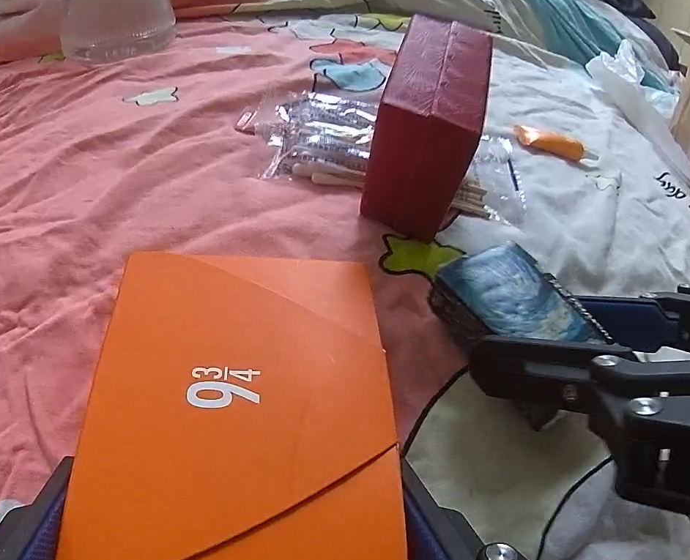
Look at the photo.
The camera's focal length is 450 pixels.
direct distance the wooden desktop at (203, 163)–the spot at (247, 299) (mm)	not found
far object the spot at (369, 91) vs the spot at (228, 462)	spot at (369, 91)
orange box pixel	(241, 424)
additional distance the spot at (333, 267) beyond the spot at (64, 518) (mm)	69
Euclidean distance the dark red box at (428, 131) to the spot at (357, 368) (mm)	80
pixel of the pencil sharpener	not in view
